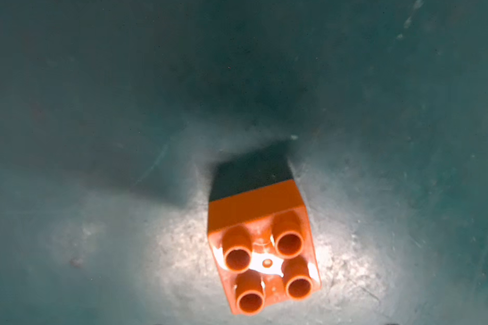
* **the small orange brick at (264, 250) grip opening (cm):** 3.1
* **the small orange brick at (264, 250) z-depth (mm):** 108
